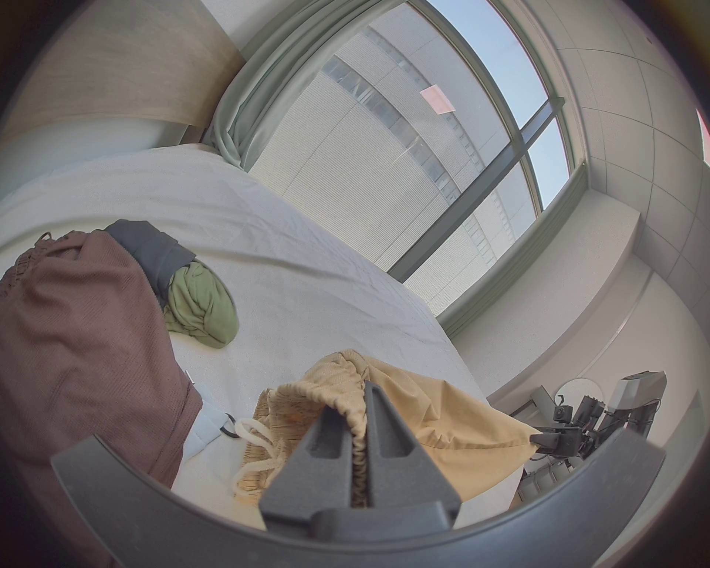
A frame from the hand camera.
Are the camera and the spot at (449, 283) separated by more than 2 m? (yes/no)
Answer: no
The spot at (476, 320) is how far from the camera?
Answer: 1.89 m
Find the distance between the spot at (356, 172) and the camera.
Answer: 1.11 m
